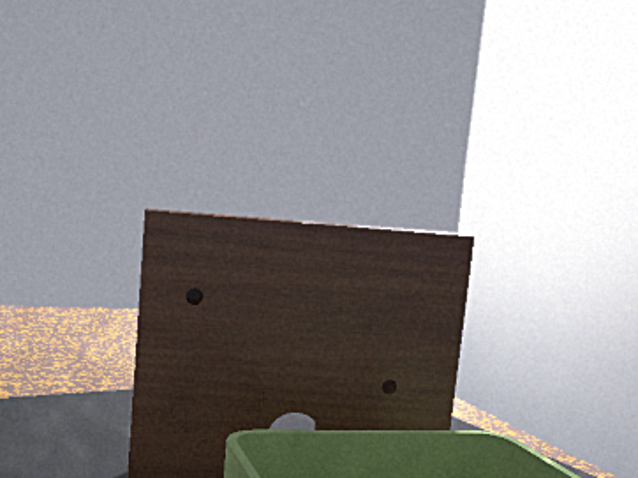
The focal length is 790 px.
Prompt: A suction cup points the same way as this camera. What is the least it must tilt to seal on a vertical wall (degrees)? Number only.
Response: 4

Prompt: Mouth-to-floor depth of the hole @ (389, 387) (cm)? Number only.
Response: 0.8

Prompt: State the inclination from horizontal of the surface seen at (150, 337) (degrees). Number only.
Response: 90

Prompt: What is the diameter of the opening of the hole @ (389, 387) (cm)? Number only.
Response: 0.9

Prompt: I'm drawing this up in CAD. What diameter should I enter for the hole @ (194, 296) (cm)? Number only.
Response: 0.9

